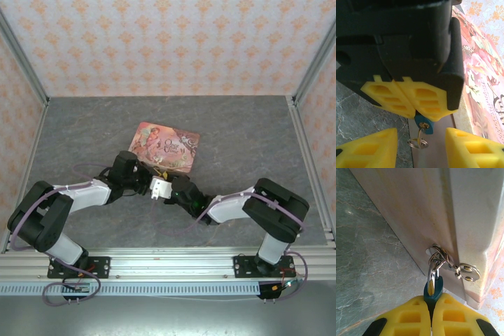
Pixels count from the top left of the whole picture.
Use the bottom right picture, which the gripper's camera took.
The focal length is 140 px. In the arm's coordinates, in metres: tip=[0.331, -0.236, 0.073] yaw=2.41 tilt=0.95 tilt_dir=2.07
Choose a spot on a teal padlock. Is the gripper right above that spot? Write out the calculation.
Teal padlock: at (433, 291)
Going straight down, the gripper lands at: (375, 264)
Error right in the image ≈ 0.000 m
Error up in the image ≈ 0.016 m, ignoring height (the point only appears below the landing spot because of the viewpoint)
Image right, in the arm's axes = (cos(yaw), sin(yaw)) = (cos(2.41), sin(2.41)) = (-0.744, 0.668)
Image up, in the arm's axes = (-sin(yaw), cos(yaw)) = (-0.668, -0.744)
Move = error right × image right + error up × image up = 0.000 × (-0.744, 0.668) + 0.016 × (-0.668, -0.744) = (-0.011, -0.012) m
Goal = tip + move = (0.331, -0.236) + (-0.011, -0.012) = (0.320, -0.248) m
Length of the move = √((-0.011)² + (-0.012)²) = 0.016 m
Lined up (within 0.02 m)? 0.016 < 0.02, so yes
